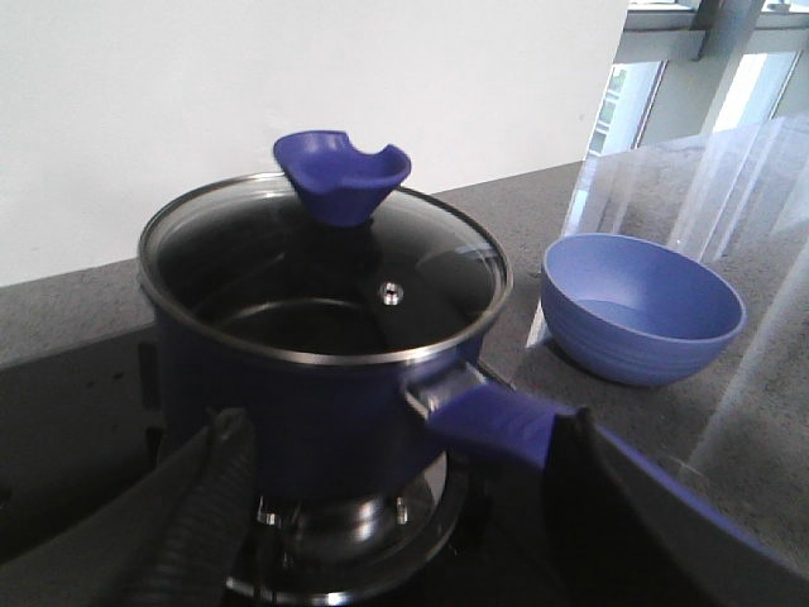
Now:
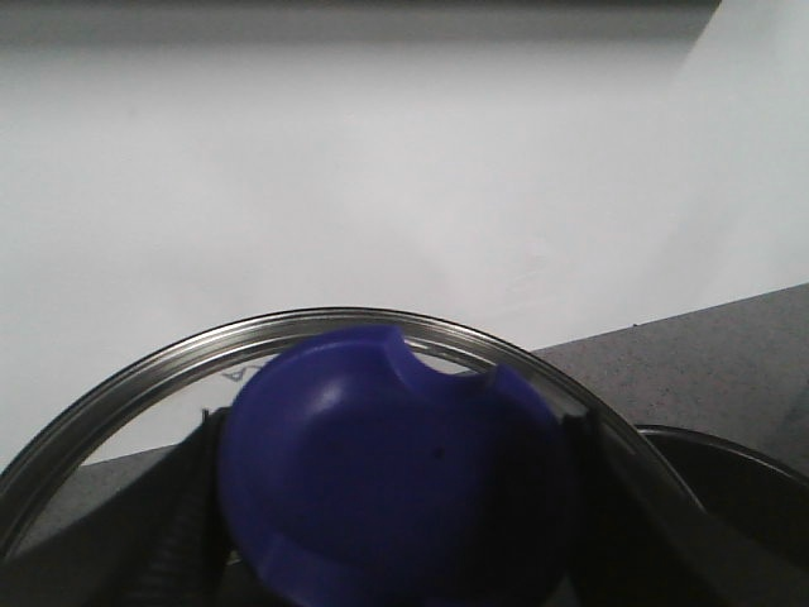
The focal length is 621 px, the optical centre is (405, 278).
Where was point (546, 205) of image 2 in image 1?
[267, 79]
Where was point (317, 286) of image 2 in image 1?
[46, 148]
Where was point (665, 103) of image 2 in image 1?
out of view
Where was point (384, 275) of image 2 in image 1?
[117, 140]
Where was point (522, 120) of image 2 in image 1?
out of view
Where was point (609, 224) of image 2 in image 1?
[334, 103]
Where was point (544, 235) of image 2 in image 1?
[273, 110]
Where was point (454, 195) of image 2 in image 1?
[171, 61]
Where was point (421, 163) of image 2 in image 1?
[129, 26]
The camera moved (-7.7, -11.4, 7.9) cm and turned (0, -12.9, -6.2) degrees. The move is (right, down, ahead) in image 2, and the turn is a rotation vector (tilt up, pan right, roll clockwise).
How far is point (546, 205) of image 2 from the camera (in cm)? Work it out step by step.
Match in image 1: (267, 79)
Lens distortion: small
Without the rotation = (267, 79) rotated by (0, 12.9, 6.2) degrees = (430, 77)
Parallax in y = 77 - 205 = -128 px
Pixels from centre = 77 - 278 = -201 px
Depth = (focal length · move down - pixels from centre · move ahead) / parallax = (621 · (-11.4) - (-201) · 7.9) / (-128) = (-7079.4 - (-1587.9)) / (-128) = -5491.5 / (-128) = 42.9 cm
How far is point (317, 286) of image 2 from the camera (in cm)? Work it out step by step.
Match in image 1: (46, 148)
Lens distortion: small
Without the rotation = (46, 148) rotated by (0, 12.9, 6.2) degrees = (227, 133)
Parallax in y = 133 - 286 = -153 px
Pixels from centre = 133 - 278 = -145 px
Depth = (focal length · move down - pixels from centre · move ahead) / parallax = (621 · (-11.4) - (-145) · 7.9) / (-153) = (-7079.4 - (-1145.5)) / (-153) = -5933.9 / (-153) = 38.8 cm
